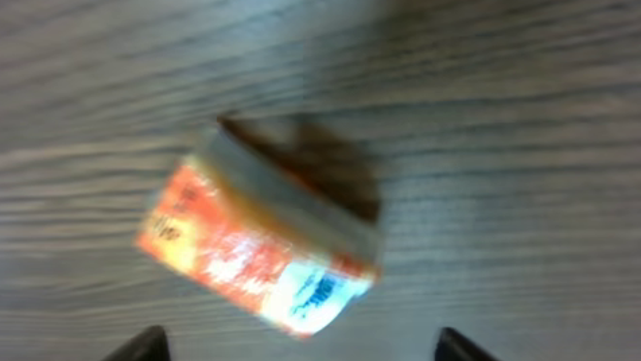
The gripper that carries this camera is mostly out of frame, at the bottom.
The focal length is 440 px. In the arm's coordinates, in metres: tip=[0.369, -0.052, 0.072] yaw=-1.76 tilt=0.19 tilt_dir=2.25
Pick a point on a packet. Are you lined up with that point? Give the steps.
Packet: at (244, 232)
Going straight down, the gripper lands at: (327, 171)
Error right in the image ≈ -0.024 m
Error up in the image ≈ -0.006 m
Image right, in the arm's axes = (cos(yaw), sin(yaw)) = (cos(-1.76), sin(-1.76)) = (-0.188, -0.982)
Image up, in the arm's axes = (-sin(yaw), cos(yaw)) = (0.982, -0.188)
Move = error right × image right + error up × image up = -0.024 × (-0.188, -0.982) + (-0.006) × (0.982, -0.188) = (-0.001, 0.025) m
Goal = tip + move = (0.369, -0.052) + (-0.001, 0.025) = (0.368, -0.027) m
Length of the move = √((-0.001)² + 0.025²) = 0.025 m
Lined up (within 0.02 m)? 0.025 ≥ 0.02, so no
